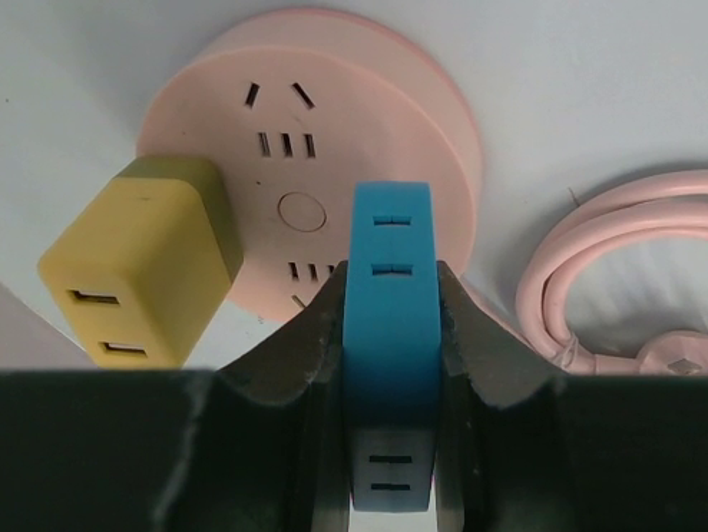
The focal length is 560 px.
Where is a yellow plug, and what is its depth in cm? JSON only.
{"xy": [139, 274], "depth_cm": 12.9}
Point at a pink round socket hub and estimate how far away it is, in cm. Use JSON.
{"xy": [307, 103], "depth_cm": 14.5}
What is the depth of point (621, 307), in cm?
20.0
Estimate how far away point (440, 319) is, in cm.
10.2
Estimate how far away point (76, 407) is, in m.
0.032
